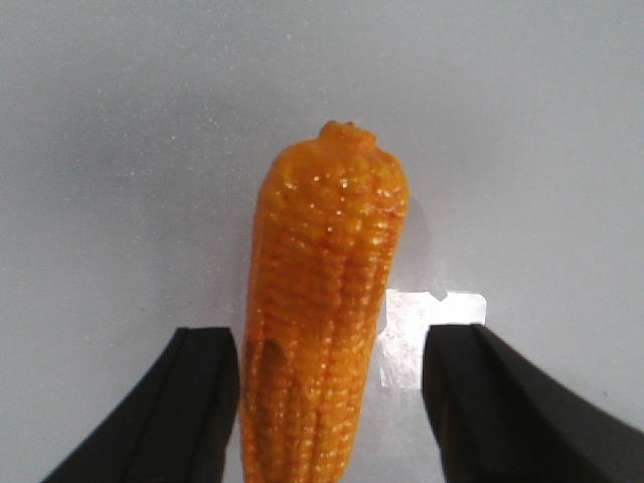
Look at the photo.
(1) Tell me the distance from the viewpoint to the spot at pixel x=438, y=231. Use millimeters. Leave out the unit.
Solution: 174
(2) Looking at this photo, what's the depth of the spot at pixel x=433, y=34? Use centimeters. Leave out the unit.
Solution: 16.4
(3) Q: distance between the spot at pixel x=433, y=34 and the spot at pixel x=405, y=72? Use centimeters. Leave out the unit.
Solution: 1.5
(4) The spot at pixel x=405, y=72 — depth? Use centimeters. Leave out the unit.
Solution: 16.6
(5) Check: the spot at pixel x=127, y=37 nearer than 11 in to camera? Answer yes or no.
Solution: Yes.
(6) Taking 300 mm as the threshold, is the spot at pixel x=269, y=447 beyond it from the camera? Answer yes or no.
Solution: No.
